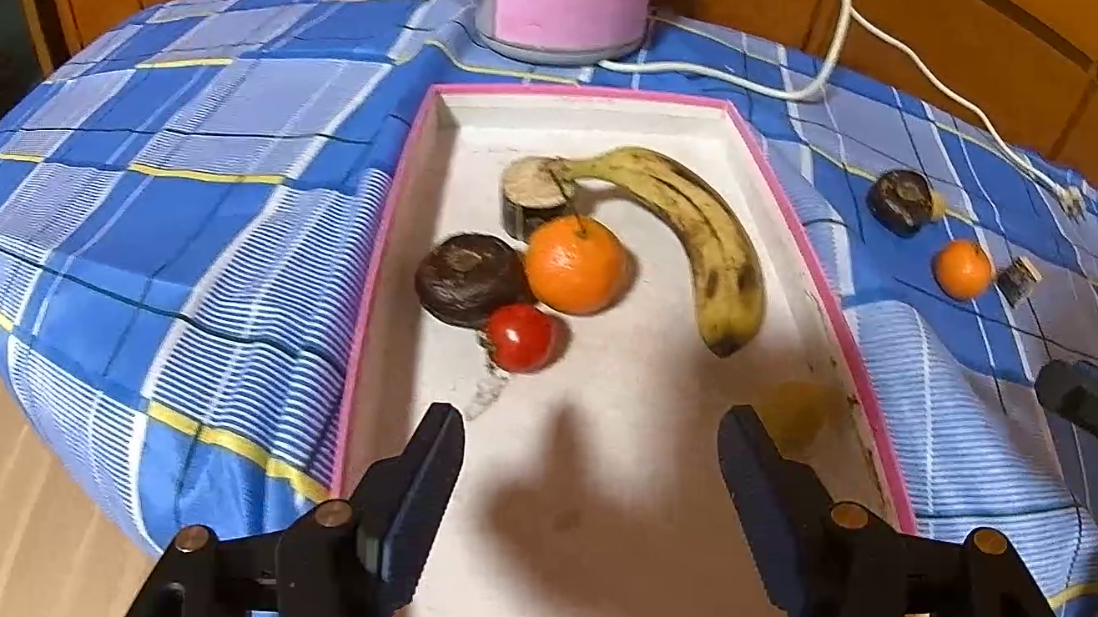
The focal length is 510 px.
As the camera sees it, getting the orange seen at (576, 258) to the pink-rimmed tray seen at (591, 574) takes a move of 5 mm right, 104 mm down and 48 mm back.
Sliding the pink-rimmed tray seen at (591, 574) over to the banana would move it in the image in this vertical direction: up.
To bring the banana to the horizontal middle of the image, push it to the left.
